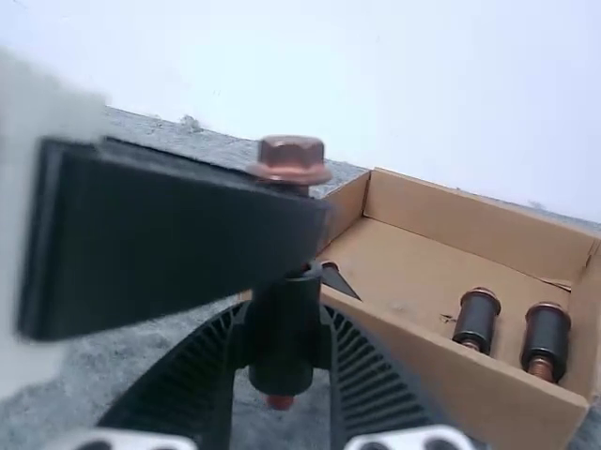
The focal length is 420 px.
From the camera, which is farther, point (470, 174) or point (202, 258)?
point (470, 174)

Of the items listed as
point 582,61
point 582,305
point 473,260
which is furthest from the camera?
point 582,61

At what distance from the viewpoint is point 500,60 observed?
0.366 meters

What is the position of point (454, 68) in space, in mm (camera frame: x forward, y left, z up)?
(384, -131, 142)

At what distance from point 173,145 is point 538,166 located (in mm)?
370

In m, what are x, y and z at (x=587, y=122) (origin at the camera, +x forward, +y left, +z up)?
(0.357, -0.234, 0.087)

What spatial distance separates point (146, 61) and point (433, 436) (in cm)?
56.2

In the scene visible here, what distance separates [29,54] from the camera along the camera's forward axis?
611 millimetres

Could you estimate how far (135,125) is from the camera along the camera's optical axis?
526 mm

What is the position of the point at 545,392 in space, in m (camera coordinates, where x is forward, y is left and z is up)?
(0.147, -0.082, -0.058)

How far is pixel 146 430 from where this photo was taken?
72 millimetres

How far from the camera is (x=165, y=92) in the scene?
0.534m

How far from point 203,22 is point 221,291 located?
1.567 feet

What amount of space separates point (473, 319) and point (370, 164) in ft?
0.881

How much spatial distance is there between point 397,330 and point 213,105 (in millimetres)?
417

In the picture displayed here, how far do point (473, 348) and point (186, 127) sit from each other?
44.2cm

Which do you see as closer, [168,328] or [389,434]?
[389,434]

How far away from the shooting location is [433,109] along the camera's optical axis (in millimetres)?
406

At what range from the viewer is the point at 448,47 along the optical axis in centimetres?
37.9

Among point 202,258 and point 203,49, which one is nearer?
point 202,258

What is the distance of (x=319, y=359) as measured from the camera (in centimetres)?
11.1

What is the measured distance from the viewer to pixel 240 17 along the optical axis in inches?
17.75

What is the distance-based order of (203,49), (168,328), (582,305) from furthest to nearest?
(203,49), (582,305), (168,328)
